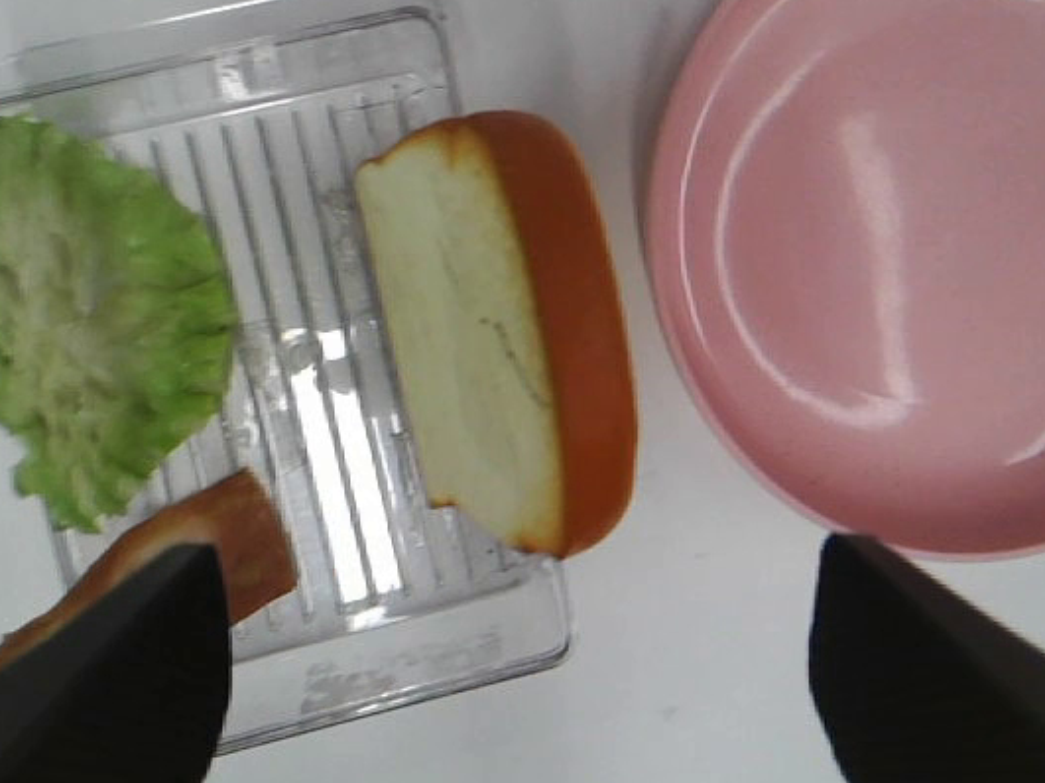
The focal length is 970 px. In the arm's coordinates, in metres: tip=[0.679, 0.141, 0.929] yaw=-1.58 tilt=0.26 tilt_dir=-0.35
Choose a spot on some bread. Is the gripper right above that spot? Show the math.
Bread: pixel (494, 357)
Spot straight below the gripper: (464, 426)
Offset right in the picture ≈ 0.005 m
Offset up in the picture ≈ 0.020 m
Picture right, in the arm's axes = (cos(yaw), sin(yaw)) = (cos(-1.58), sin(-1.58)) = (-0.009, -1.000)
Picture up, in the arm's axes = (-sin(yaw), cos(yaw)) = (1.000, -0.009)
Move = offset right · picture right + offset up · picture up = 0.005 · (-0.009, -1.000) + 0.020 · (1.000, -0.009) = (0.020, -0.005) m
Target = tip + move = (0.679, 0.141) + (0.020, -0.005) = (0.699, 0.136) m
Distance to move = √(0.020² + (-0.005)²) = 0.021 m
Lined up (within 0.02 m)? 0.021 ≥ 0.02, so no
